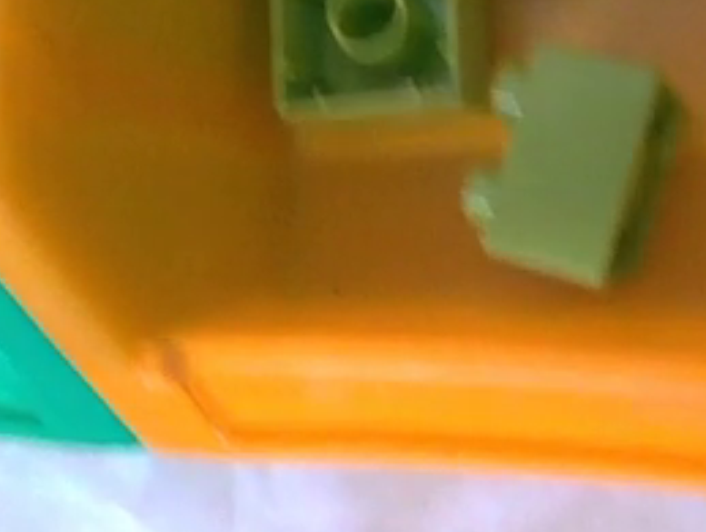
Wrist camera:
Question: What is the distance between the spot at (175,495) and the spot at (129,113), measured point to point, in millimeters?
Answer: approximately 92mm

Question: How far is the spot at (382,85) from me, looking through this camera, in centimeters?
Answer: approximately 17.8cm

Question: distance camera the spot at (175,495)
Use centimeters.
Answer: approximately 22.1cm

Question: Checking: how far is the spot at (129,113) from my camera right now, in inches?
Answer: approximately 6.3in

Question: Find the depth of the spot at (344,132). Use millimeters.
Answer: approximately 200mm

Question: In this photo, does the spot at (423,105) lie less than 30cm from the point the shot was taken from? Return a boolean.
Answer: true

